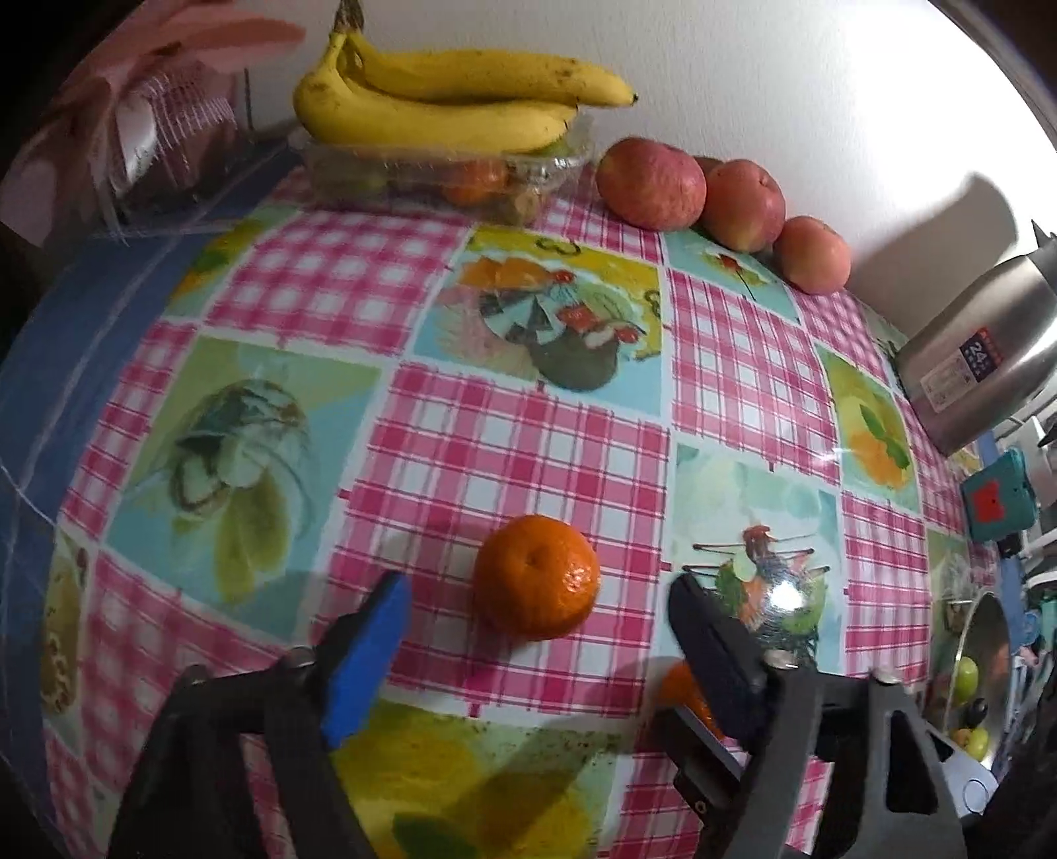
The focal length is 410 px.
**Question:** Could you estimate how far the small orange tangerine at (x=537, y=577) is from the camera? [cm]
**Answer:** The range from the camera to the small orange tangerine at (x=537, y=577) is 11.1 cm.

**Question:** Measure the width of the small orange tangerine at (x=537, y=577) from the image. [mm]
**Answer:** The true width of the small orange tangerine at (x=537, y=577) is 38 mm.

